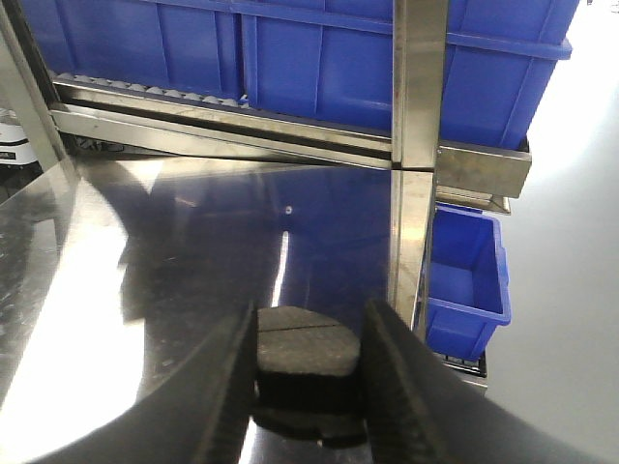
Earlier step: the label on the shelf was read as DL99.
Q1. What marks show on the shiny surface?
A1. Bright streaks of reflected light

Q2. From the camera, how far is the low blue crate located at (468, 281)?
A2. Close to 44 inches.

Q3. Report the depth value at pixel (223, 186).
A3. Roughly 26 inches from the viewpoint.

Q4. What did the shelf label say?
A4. DL99

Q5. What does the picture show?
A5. A dark gripper is over a shiny surface, with metal posts and rails and blue containers beyond it.

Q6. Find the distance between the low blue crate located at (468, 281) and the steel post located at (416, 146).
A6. Just about 22 inches.

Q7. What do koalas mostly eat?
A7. Koalas mostly eat eucalyptus leaves.

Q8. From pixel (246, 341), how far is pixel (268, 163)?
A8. Around 25 inches, point to point.

